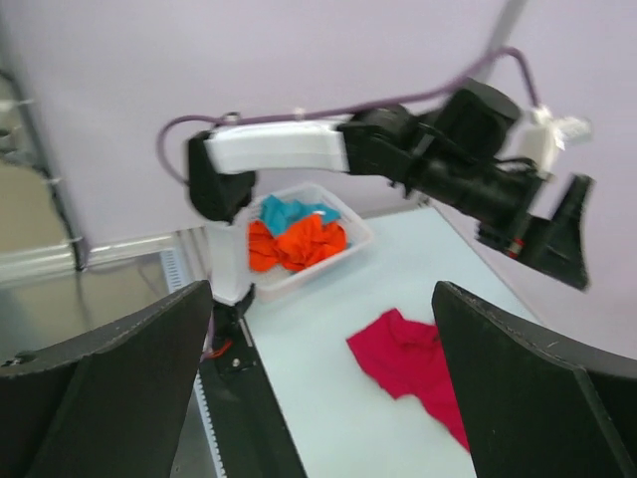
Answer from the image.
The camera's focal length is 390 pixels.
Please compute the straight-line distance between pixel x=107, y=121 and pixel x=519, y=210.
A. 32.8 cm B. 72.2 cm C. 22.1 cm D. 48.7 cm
B
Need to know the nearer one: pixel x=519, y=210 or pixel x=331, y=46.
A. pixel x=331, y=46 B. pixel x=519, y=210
B
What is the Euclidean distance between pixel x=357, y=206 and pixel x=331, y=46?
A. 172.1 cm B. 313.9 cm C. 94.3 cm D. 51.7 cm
D
